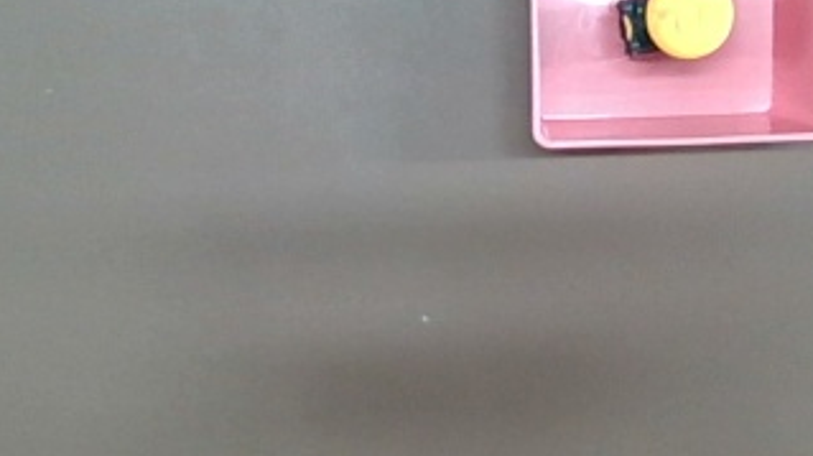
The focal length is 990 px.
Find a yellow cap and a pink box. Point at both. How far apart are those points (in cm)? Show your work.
Yellow cap: at (689, 8), depth ≈ 44.1 cm
Pink box: at (773, 85), depth ≈ 52.3 cm
Difference across the image ≈ 7.2 cm
Depth difference = 52.3 - 44.1 = 8.2 cm
Distance = √(difference across the image² + depth difference²) = √(7.2² + 8.2²) = 10.9 cm
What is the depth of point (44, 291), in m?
0.545
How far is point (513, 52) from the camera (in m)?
0.525
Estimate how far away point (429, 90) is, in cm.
52.8
